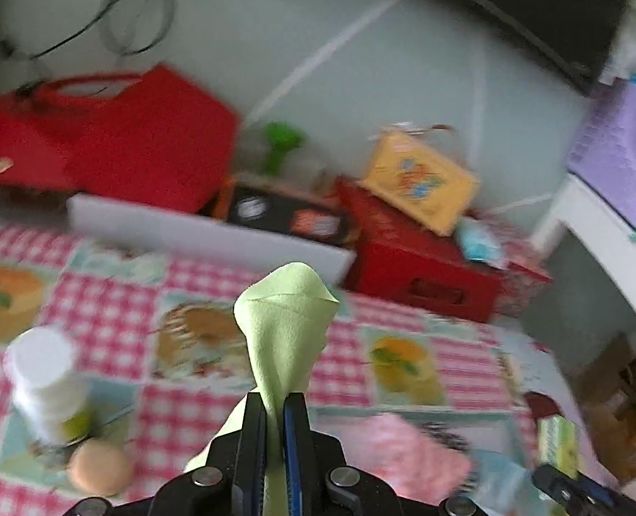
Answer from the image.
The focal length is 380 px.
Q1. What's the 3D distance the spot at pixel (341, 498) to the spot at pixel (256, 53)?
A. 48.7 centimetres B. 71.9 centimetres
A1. B

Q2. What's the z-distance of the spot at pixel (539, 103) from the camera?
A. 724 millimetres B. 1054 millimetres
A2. A

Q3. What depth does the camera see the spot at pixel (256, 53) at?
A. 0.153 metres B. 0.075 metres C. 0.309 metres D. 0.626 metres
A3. D

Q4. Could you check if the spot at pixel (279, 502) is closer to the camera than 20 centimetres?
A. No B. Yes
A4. B

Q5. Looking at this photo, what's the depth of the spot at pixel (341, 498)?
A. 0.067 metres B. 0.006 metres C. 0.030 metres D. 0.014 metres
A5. A

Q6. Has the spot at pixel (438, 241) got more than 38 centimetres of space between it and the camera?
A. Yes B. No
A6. A

